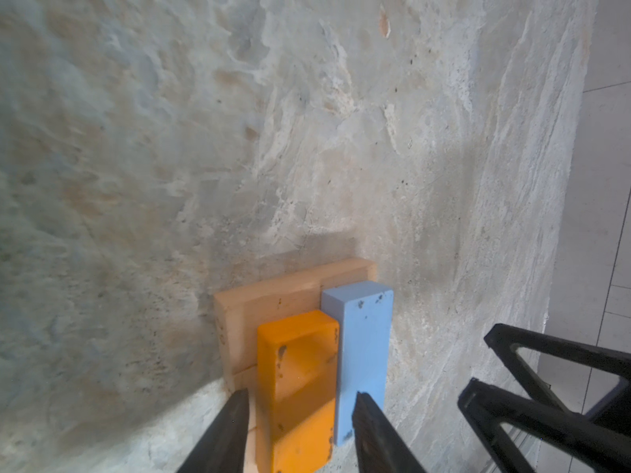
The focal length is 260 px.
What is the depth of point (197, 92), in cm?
8.7
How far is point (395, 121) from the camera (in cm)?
14.1
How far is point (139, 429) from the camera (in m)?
0.09
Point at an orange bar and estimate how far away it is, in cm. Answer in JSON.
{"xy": [296, 345], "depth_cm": 9.2}
